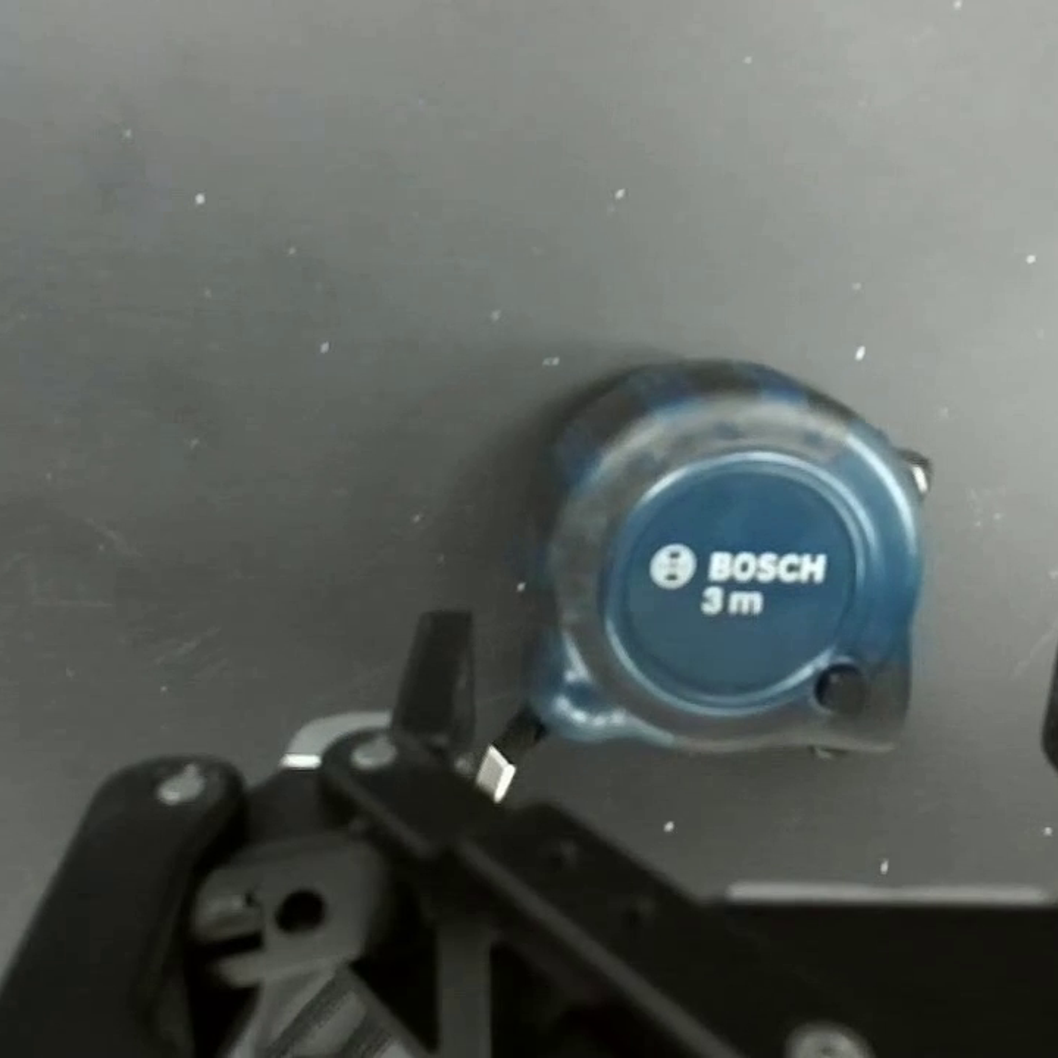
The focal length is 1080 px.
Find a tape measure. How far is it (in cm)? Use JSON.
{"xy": [726, 582], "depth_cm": 15.6}
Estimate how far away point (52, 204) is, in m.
0.167
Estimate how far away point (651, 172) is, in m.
0.177
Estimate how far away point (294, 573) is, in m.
0.186
